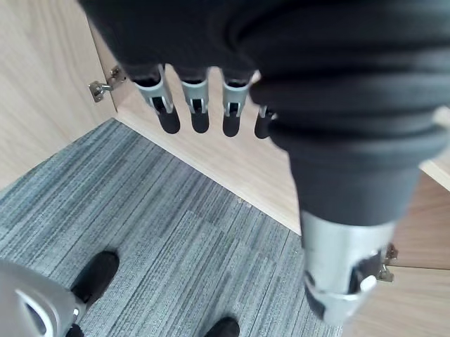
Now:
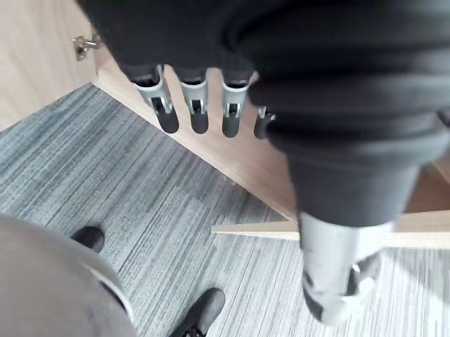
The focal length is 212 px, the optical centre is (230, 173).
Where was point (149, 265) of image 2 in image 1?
[161, 291]
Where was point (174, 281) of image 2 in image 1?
[186, 309]
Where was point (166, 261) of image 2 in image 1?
[178, 287]
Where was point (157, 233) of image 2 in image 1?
[170, 258]
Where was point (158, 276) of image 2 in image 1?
[170, 303]
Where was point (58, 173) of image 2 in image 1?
[81, 202]
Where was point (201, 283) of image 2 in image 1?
[214, 312]
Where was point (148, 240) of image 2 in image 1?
[161, 265]
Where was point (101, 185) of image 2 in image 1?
[119, 212]
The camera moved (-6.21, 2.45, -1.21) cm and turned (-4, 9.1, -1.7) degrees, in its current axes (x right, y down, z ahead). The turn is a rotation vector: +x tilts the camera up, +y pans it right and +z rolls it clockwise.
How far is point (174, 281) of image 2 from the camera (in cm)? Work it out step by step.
Same point in image 1: (186, 309)
Lens distortion: small
Corrected for the turn = (186, 309) rotated by (4, -9.1, 1.7) degrees = (148, 293)
Shift in x = 148 − 174 = -26 px
Pixels from centre = 148 − 230 = -82 px
Depth = (focal length × move right − pixels from centre × move ahead) ÷ shift = (212 × (-6.21) − (-82) × (-1.21)) ÷ (-26) = (-1316.52 − 99.22) ÷ (-26) = -1415.74 ÷ (-26) = 54.5 cm
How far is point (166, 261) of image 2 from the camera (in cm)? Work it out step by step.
Same point in image 1: (178, 287)
Lens distortion: small
Corrected for the turn = (178, 287) rotated by (4, -9.1, 1.7) degrees = (140, 272)
Shift in x = 140 − 166 = -26 px
Pixels from centre = 140 − 230 = -90 px
Depth = (focal length × move right − pixels from centre × move ahead) ÷ shift = (212 × (-6.21) − (-90) × (-1.21)) ÷ (-26) = (-1316.52 − 108.9) ÷ (-26) = -1425.42 ÷ (-26) = 54.8 cm
